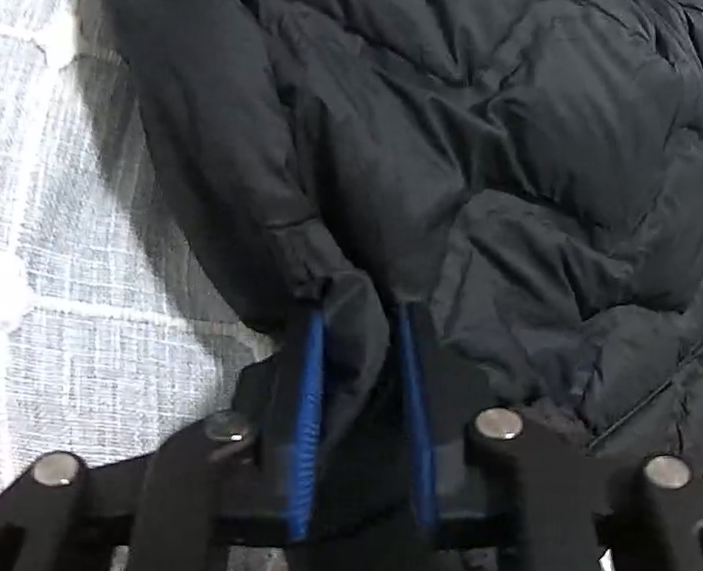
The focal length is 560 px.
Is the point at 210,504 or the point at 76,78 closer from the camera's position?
the point at 210,504

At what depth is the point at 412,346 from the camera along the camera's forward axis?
0.329 ft

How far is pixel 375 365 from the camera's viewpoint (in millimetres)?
117

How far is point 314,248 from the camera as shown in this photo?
0.119 m

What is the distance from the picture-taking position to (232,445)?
0.075 metres

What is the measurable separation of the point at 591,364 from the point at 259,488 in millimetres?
133

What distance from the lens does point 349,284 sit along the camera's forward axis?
119mm

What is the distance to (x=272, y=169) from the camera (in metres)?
0.121

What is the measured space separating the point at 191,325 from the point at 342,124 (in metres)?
0.058

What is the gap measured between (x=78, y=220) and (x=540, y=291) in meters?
0.125

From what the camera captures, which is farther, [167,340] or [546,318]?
[546,318]

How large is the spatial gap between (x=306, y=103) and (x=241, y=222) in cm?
3.2

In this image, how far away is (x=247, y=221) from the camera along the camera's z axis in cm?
12.0

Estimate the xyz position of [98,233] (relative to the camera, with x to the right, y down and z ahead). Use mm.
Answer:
(-57, -10, 118)

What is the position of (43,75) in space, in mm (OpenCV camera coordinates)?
(-78, -49, 118)

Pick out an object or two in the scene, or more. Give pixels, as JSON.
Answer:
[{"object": "black puffer jacket", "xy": [456, 45]}]

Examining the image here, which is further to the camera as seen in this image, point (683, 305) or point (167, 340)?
point (683, 305)

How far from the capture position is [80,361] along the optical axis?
10.9 centimetres
